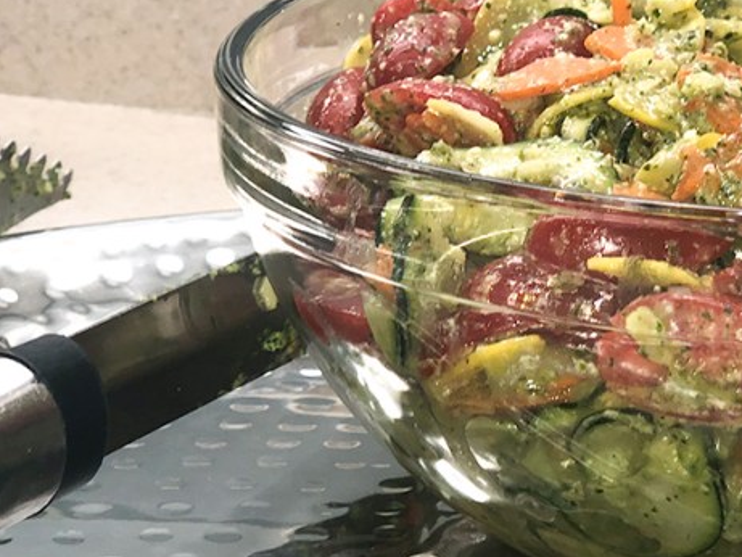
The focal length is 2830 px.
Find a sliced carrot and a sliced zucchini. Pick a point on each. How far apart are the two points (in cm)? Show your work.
Sliced carrot: at (552, 76), depth ~ 55.1 cm
Sliced zucchini: at (531, 163), depth ~ 52.2 cm
Offset across the image ~ 1.8 cm
Depth offset = 55.1 - 52.2 = 2.9 cm
Distance = sqrt(offset across the image**2 + depth offset**2) = sqrt(1.8**2 + 2.9**2) = 3.4 cm
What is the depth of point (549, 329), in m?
0.483
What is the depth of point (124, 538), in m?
0.558
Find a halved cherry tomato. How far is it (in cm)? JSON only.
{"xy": [620, 240], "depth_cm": 47.5}
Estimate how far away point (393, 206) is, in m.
0.494
